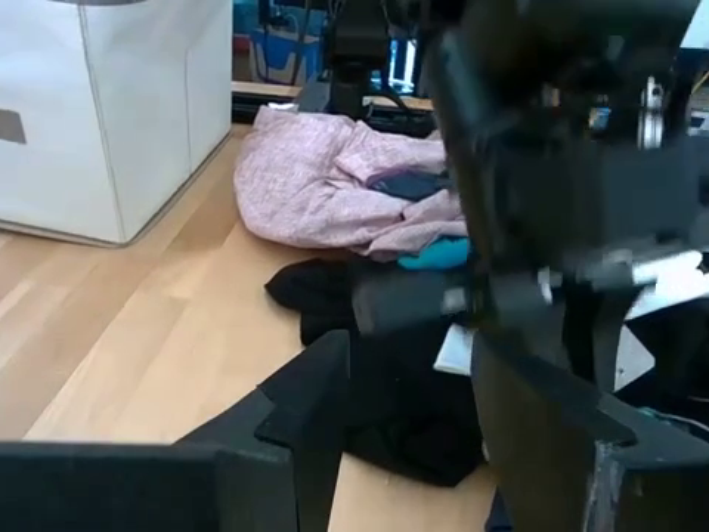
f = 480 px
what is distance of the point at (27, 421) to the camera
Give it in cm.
28.8 centimeters
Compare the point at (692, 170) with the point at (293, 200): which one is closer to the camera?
The point at (692, 170)
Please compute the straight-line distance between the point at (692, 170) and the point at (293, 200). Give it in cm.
34.0 centimeters
